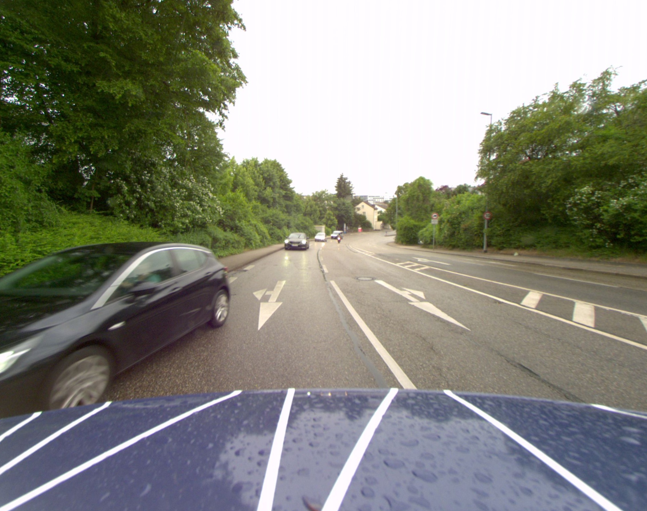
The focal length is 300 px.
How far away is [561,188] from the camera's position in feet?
55.9

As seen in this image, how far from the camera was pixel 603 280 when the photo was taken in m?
12.2

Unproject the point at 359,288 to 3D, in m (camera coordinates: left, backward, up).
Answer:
(-1.00, -9.48, -0.97)

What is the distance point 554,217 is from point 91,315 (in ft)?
70.9

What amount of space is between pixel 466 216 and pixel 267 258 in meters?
18.4

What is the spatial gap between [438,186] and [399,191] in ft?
43.0

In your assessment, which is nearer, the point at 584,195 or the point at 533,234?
the point at 584,195

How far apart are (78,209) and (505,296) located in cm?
1377

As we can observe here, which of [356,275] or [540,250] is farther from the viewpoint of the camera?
[540,250]

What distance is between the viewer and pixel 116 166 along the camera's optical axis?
370 inches

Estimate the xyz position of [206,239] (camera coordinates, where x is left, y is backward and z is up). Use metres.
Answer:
(5.69, -13.98, 0.74)

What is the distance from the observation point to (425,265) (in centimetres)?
1632

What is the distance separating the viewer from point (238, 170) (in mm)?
36551

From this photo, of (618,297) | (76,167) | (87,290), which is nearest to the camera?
(87,290)

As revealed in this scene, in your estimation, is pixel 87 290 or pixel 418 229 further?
pixel 418 229

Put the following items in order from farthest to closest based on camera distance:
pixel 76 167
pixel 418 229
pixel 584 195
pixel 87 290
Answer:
pixel 418 229 > pixel 584 195 > pixel 76 167 > pixel 87 290

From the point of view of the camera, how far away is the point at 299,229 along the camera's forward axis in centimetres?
5405

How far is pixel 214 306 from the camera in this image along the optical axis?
474 centimetres

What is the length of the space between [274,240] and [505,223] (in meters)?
21.4

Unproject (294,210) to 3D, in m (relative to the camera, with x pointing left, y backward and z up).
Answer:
(6.63, -64.78, 9.74)

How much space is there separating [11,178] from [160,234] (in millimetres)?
5714

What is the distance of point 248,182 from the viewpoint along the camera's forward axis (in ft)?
120

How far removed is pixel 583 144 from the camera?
15.6m
